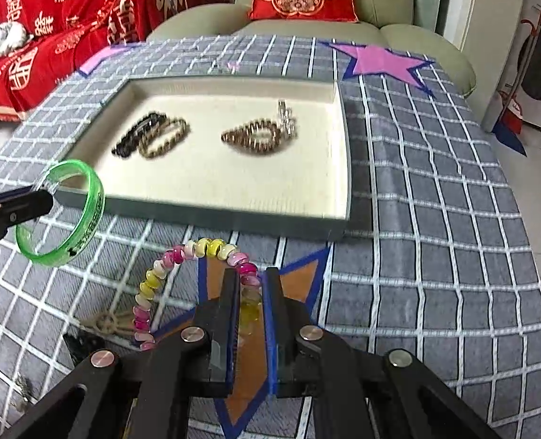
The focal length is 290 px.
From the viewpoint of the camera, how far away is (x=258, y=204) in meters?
0.256

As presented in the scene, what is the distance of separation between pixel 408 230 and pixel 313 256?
9.1cm

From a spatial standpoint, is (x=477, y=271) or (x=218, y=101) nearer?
(x=477, y=271)

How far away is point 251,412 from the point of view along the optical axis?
0.530ft

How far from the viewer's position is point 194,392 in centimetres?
6.2

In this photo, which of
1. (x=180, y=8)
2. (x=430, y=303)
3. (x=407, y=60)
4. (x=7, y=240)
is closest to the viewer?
(x=430, y=303)

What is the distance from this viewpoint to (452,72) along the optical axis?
57.2 centimetres

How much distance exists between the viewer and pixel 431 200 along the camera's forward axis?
262 millimetres

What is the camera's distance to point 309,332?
0.250 feet

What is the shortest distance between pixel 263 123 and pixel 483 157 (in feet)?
0.947

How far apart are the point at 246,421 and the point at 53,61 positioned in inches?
58.09

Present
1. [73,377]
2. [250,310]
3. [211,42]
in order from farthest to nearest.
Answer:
[211,42] → [250,310] → [73,377]

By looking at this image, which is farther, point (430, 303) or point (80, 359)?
point (430, 303)

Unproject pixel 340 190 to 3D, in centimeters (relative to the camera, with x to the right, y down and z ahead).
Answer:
(6.2, -2.5, 25.2)

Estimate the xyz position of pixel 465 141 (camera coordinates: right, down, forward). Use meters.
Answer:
(0.263, -0.099, 0.319)

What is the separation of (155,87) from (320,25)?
2.391 ft

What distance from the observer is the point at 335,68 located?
0.414 metres

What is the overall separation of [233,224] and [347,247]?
94 millimetres

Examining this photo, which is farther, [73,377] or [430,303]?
[430,303]

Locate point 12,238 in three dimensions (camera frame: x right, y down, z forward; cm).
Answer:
(-28.7, 2.6, 23.3)

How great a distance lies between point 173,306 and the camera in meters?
0.204

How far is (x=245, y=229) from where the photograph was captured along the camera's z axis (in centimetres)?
23.4

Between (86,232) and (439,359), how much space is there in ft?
0.833
